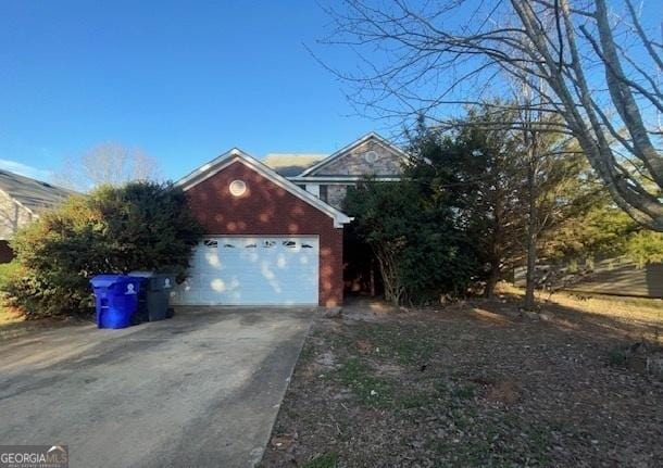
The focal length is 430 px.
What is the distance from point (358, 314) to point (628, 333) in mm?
6210

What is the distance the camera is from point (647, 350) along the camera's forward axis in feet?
23.6

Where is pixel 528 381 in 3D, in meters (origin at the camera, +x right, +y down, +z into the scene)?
(2.69, 2.02, 5.89)

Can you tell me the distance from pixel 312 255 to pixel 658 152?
32.5ft

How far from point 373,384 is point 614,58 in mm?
4509

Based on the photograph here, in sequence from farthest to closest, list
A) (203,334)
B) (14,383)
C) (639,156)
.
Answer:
1. (203,334)
2. (14,383)
3. (639,156)

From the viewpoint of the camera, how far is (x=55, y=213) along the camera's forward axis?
1111 cm

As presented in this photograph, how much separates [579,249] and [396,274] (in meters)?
7.17

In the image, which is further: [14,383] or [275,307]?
[275,307]

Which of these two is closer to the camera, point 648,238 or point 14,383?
point 14,383

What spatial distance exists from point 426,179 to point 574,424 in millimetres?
9640

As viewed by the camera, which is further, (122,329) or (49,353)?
(122,329)

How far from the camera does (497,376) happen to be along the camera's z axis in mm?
6066

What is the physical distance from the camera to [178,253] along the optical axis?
484 inches

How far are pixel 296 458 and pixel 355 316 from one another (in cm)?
752

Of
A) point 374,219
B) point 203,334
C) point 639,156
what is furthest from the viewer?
point 374,219

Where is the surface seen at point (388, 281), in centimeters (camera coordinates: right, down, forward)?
(181, 152, 1371)

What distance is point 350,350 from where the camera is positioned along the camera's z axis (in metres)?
7.53

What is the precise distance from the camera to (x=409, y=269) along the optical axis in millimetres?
12648

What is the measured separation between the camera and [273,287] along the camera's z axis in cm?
1309

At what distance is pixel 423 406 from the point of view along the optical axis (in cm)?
482

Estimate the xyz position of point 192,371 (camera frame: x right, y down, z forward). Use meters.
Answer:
(-1.99, 1.98, 6.18)

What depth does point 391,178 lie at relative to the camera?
53.5 feet
